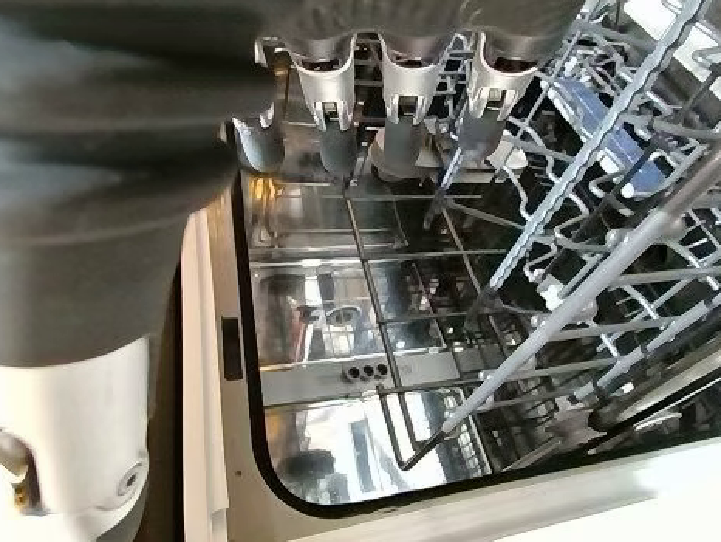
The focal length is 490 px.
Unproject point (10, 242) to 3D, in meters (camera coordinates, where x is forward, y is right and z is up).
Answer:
(0.047, -0.035, 0.003)

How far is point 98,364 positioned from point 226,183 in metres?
0.03

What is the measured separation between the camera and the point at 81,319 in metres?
0.06

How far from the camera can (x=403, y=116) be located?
15.8cm

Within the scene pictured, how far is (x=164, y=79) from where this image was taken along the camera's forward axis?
4.8 cm

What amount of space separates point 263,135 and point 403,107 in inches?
1.89

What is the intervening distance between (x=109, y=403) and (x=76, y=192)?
0.03 metres

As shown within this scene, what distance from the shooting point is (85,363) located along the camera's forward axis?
5.9 centimetres

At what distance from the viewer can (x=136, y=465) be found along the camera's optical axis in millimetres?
74

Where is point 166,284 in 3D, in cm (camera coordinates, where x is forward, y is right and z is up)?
(6.5, -2.6, -0.2)

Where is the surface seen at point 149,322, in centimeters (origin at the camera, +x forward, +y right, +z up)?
(6.4, -2.9, -0.7)

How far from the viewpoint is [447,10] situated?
0.246ft

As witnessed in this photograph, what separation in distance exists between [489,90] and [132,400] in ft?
0.38

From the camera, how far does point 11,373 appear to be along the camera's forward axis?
0.06 m

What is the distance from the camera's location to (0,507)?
0.203 ft

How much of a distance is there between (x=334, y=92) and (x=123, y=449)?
0.367 ft

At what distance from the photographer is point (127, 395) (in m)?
0.07
